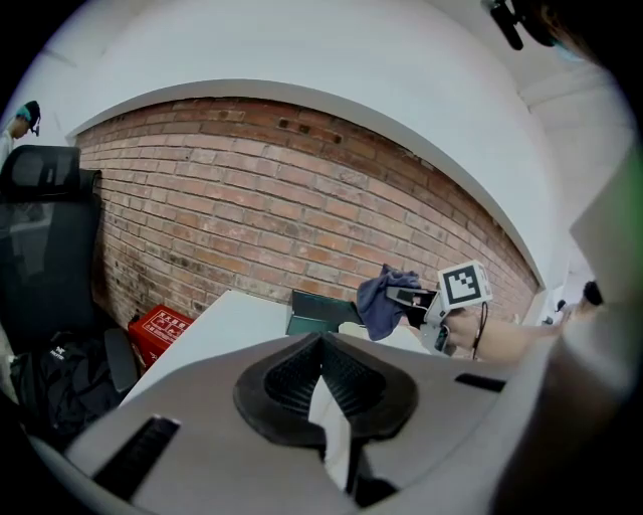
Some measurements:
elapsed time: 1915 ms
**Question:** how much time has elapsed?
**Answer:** 1915 ms have elapsed.

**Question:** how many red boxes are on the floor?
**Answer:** just one

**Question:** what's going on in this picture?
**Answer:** a gripper's-eye view of a room with a brick wall, where a hand-held device with a black and white marker is holding a dark blue cloth over a white table, with a black office chair off to the left.

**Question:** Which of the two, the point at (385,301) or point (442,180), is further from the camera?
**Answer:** point (442,180)

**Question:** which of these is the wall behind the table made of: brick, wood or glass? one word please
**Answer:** brick

